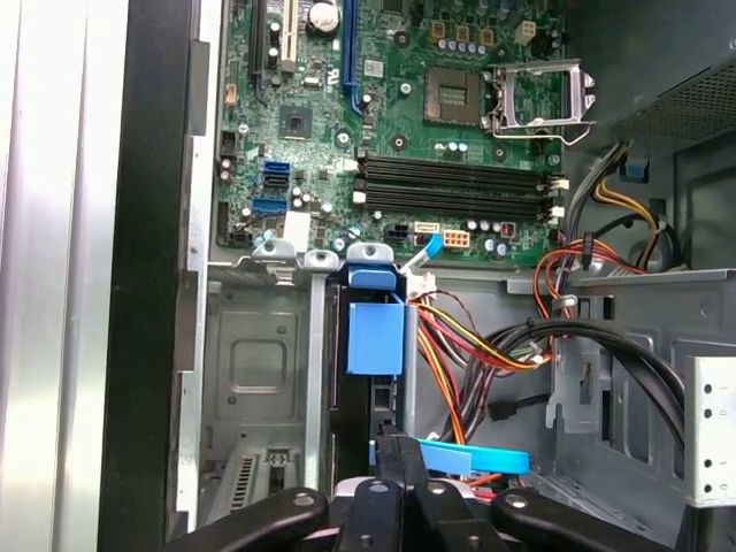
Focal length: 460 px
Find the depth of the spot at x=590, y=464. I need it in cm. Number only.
29.6
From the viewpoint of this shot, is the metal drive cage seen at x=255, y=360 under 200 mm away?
nope
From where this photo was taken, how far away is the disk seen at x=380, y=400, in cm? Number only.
17.0
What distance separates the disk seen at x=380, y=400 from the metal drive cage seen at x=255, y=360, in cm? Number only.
15.9
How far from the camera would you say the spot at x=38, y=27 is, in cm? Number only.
29.5
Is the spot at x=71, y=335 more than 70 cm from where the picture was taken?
nope
